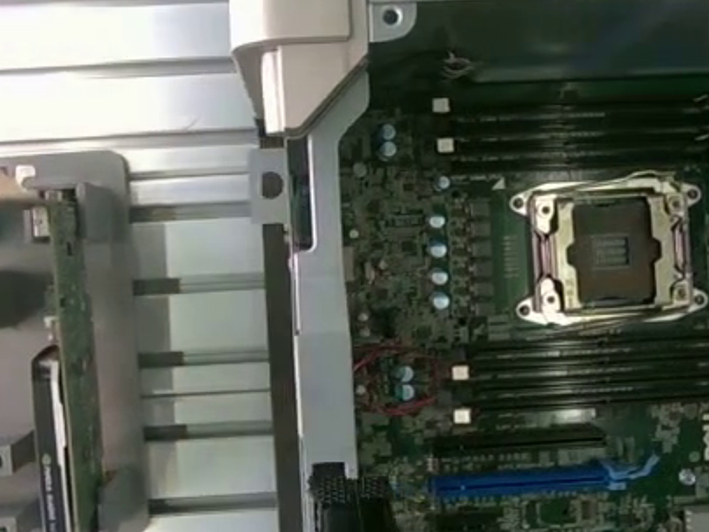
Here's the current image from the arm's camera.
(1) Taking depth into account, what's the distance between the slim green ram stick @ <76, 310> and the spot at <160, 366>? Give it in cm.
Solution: approx. 7.4cm
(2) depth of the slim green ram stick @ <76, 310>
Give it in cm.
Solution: approx. 30.9cm
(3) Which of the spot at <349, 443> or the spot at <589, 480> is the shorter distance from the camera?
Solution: the spot at <349, 443>
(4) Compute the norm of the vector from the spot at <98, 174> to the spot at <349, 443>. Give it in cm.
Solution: approx. 23.1cm
